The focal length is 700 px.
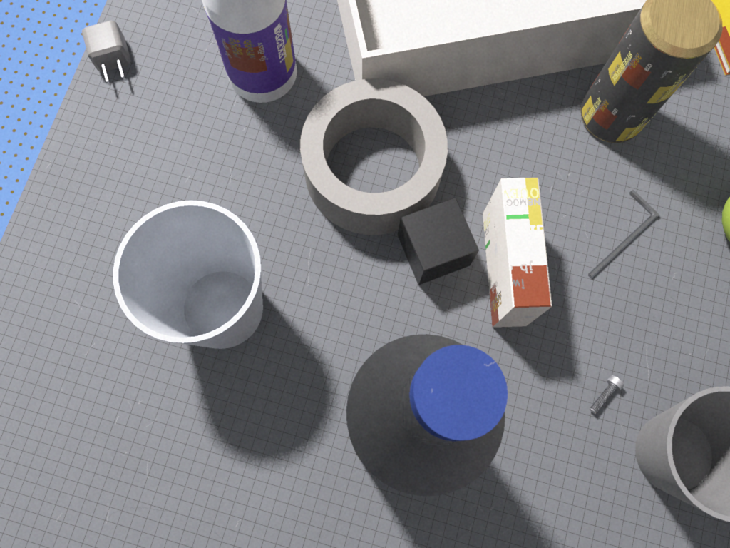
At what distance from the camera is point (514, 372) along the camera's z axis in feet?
1.72

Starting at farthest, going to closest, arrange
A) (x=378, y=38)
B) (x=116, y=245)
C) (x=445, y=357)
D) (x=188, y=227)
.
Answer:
(x=378, y=38), (x=116, y=245), (x=188, y=227), (x=445, y=357)

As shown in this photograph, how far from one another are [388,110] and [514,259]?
6.30 inches

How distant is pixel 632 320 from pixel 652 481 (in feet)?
0.39

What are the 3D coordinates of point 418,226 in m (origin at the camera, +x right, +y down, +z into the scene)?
(0.039, -0.034, 0.507)

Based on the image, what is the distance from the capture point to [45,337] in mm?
527

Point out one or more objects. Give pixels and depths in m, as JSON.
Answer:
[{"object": "box", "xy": [516, 253], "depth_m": 0.471}]

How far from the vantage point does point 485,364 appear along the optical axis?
0.22 meters

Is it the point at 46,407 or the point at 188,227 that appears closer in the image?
the point at 188,227

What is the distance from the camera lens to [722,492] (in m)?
0.47

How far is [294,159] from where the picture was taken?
1.856 ft

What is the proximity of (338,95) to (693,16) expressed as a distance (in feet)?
0.81

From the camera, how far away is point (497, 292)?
20.08 inches

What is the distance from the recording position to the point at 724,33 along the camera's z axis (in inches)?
23.18

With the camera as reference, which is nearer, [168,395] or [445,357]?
[445,357]

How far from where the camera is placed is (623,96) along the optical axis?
50.7 cm

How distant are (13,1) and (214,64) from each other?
1.20 m

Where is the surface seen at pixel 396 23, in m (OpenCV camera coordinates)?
(0.027, -0.213, 0.595)
